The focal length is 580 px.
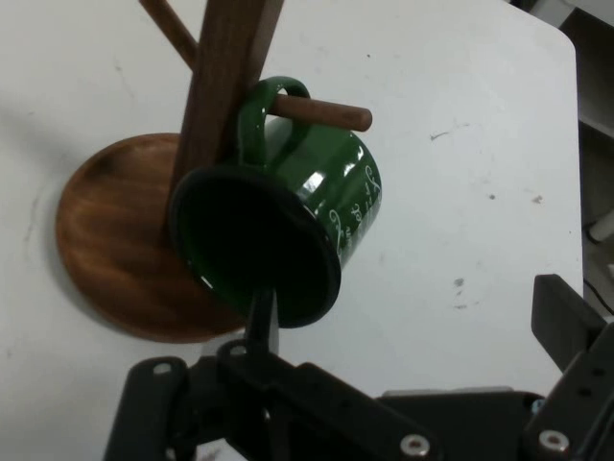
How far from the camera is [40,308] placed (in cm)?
31.8

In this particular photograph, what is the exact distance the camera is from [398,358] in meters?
0.376

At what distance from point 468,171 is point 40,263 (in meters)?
0.338

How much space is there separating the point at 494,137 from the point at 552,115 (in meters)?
0.091

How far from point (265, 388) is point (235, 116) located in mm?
166

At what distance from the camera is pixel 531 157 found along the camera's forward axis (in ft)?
1.750

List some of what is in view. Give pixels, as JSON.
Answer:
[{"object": "green mug", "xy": [288, 231]}]

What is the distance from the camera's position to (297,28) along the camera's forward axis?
524mm

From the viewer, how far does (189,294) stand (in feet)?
1.112

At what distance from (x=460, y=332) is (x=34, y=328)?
0.879ft

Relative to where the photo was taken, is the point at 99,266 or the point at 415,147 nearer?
the point at 99,266

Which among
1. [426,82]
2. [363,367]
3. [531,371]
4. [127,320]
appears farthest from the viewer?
[426,82]

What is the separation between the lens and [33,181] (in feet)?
1.175

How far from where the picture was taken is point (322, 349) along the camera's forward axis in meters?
0.361

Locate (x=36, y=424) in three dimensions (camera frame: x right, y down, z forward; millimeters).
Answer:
(-132, 95, 286)

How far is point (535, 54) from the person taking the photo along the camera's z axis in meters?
0.630

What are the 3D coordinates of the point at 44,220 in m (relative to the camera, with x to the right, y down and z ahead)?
(-0.156, -0.006, 0.347)

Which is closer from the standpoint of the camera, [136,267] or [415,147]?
[136,267]
